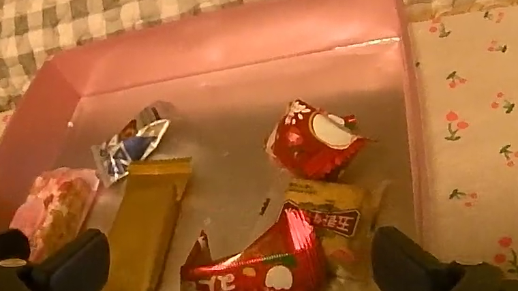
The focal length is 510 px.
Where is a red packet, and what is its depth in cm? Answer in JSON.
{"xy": [254, 274], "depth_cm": 19.1}
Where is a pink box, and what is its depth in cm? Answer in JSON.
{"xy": [234, 46], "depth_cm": 33.5}
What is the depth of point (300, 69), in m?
0.319
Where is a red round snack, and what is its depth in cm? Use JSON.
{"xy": [315, 145], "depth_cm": 22.0}
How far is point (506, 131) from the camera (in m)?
0.231
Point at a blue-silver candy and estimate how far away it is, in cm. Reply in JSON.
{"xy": [131, 145], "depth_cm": 30.1}
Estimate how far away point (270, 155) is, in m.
0.271
